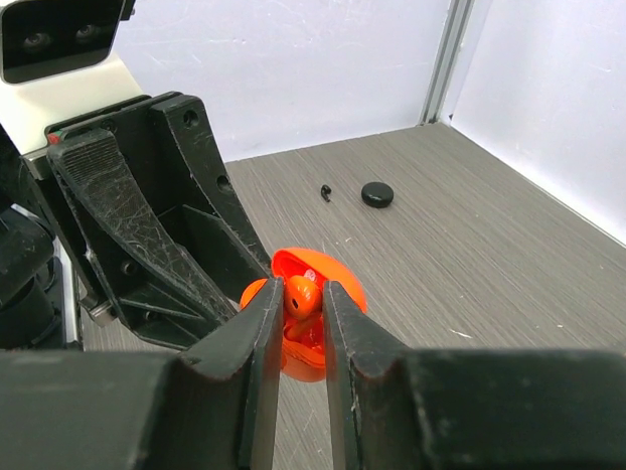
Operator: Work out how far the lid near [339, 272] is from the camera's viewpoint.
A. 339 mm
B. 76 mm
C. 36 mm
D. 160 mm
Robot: D
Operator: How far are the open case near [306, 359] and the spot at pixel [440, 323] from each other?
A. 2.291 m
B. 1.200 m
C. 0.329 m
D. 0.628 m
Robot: C
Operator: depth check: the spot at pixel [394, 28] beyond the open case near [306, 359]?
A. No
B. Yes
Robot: B
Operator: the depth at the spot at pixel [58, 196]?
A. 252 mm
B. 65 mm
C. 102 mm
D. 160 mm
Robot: D
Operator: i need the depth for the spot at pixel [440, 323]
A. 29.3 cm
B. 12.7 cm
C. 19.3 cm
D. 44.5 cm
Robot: D
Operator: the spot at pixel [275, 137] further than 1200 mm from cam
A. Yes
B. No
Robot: B
